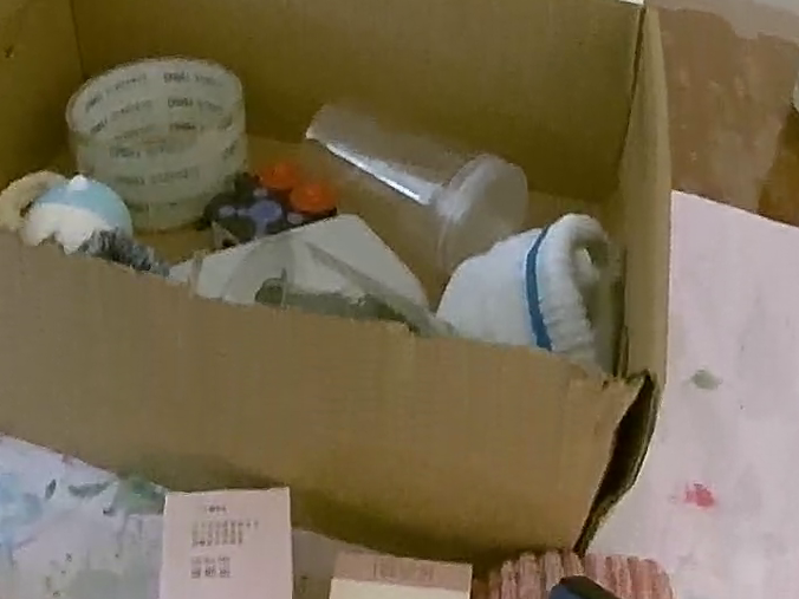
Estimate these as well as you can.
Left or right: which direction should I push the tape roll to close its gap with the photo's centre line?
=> Right
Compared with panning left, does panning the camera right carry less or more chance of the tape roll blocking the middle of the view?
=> Less
